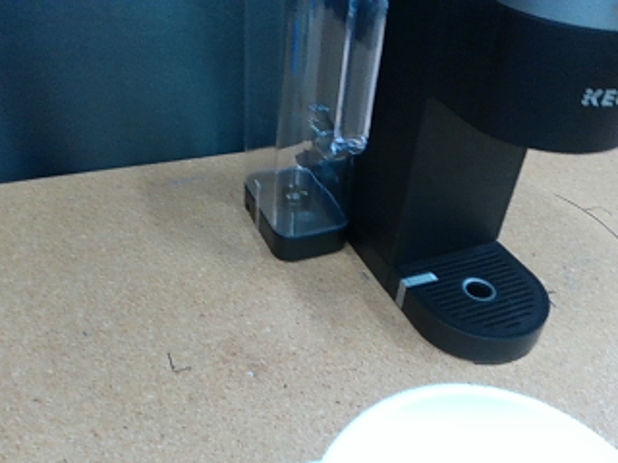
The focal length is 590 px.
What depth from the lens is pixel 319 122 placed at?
464 mm

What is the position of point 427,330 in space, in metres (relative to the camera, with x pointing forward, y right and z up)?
(0.486, 0.090, -0.082)

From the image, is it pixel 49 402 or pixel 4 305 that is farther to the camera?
pixel 4 305

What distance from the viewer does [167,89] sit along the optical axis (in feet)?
2.107

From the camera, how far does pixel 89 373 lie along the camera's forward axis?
1.446 feet

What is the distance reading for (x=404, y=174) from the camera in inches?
18.57

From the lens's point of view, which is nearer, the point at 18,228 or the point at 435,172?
the point at 435,172

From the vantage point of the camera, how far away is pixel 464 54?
0.379 meters

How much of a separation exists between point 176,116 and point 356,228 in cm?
25.2

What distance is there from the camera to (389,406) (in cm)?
12.7

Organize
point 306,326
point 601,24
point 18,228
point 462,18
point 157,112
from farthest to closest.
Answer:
point 157,112 → point 18,228 → point 306,326 → point 462,18 → point 601,24

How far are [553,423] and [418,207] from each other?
0.364 metres

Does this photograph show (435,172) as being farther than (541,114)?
Yes

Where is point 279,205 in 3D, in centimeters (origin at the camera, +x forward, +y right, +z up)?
(53.1, -3.6, 2.3)

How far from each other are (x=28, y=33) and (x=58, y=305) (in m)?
0.264

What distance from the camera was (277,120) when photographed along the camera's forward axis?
483 millimetres

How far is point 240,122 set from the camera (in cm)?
70.5

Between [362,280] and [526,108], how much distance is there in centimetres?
24.3

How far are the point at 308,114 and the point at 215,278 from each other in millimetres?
174

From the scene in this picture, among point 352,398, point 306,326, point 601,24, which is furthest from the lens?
point 306,326

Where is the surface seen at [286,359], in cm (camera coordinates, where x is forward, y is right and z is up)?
(46.5, -2.5, -10.1)

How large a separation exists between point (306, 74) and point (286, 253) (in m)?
0.179

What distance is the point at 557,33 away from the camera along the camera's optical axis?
0.324 metres
